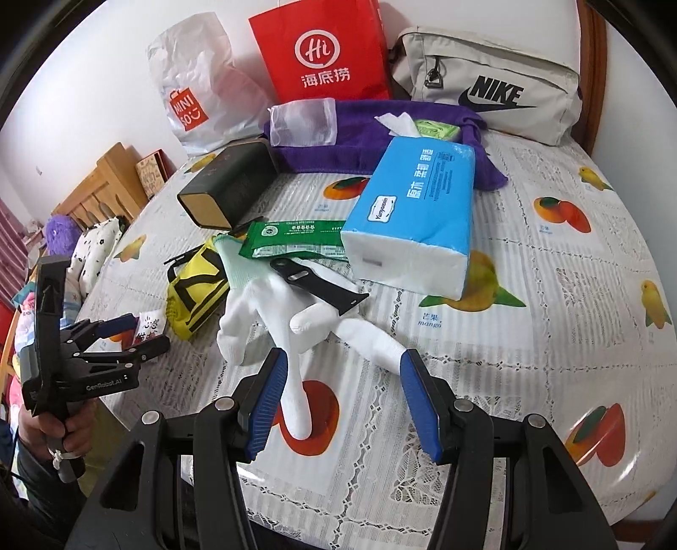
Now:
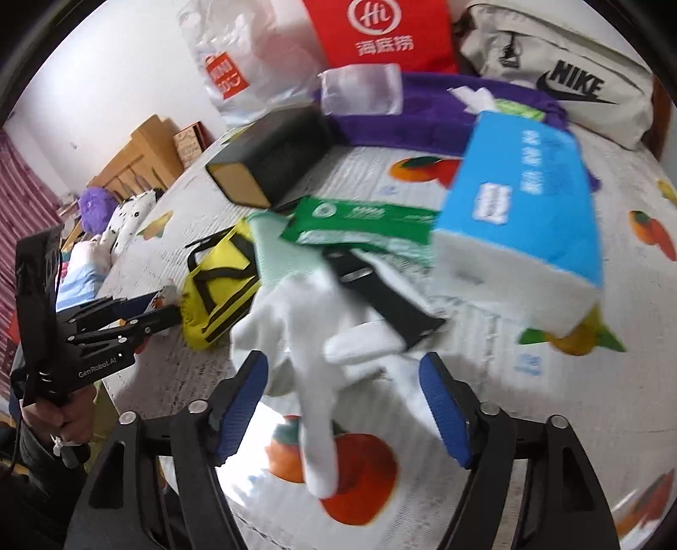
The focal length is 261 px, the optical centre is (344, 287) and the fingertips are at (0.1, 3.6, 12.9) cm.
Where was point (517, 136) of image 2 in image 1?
[417, 154]
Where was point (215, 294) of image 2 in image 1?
[194, 296]
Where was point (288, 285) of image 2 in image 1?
[254, 286]
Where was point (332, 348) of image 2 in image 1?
[294, 324]
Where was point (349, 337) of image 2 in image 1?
[303, 316]
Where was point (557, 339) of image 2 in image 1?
[455, 301]
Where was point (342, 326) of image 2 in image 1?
[296, 309]
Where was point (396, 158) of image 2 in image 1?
[330, 180]
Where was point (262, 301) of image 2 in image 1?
[237, 299]
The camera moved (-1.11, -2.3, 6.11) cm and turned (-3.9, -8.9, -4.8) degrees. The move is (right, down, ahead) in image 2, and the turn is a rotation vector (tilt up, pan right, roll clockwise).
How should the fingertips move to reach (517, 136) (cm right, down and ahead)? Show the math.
In image 1: (417, 154)
Lens distortion: too large to triangulate
Depth ~ 12.3 cm
Right of the camera ~ 11.5 cm
Down from the camera ~ -10.1 cm
Offset = (right, down, depth) - fingertips = (11.5, -10.1, 12.3) - (0.1, 3.6, 12.9) = (11.4, -13.7, -0.6) cm
Between the fingers? no
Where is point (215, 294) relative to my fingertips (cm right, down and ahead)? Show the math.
In image 1: (194, 296)
Lens distortion: too large to triangulate
Depth ~ 17.6 cm
Right of the camera ~ -9.5 cm
Down from the camera ~ 0.5 cm
Offset = (right, down, depth) - fingertips = (-9.5, 0.5, 17.6) - (0.1, 3.6, 12.9) = (-9.6, -3.1, 4.7) cm
Between the fingers? no
